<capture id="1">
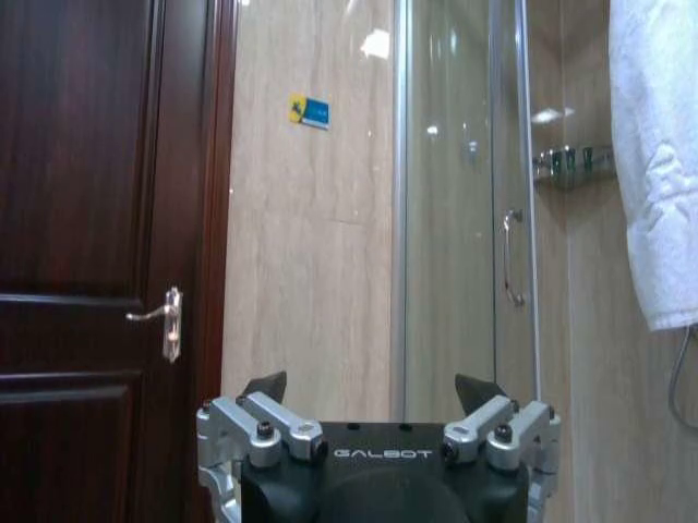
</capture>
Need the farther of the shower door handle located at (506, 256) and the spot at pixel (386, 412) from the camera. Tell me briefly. The spot at pixel (386, 412), I'd say.
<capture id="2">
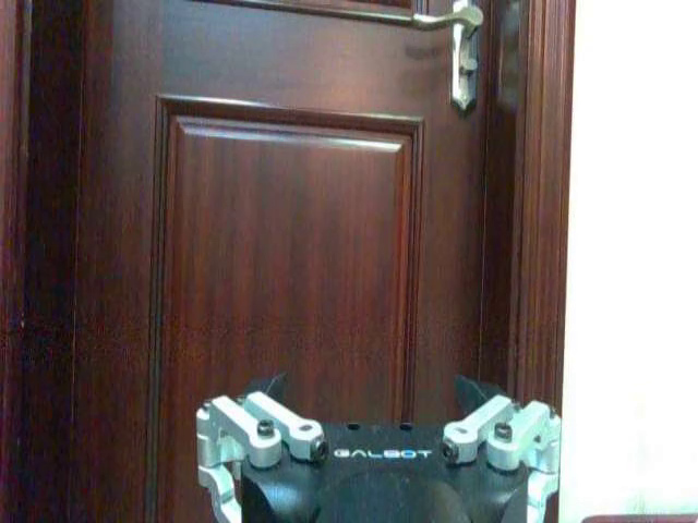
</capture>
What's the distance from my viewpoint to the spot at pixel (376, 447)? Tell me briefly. 0.132 meters from the camera.
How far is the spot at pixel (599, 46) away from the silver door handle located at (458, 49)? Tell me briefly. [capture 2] It's about 0.207 meters.
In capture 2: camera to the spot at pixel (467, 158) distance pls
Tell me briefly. It's 0.629 meters away.
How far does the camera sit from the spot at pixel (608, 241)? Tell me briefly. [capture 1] Somewhere near 1.356 meters.
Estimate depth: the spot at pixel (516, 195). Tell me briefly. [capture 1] Depth: 0.777 meters.
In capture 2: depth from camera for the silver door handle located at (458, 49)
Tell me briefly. Depth: 0.614 meters.
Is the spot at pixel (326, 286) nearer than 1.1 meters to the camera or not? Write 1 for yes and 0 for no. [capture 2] 1
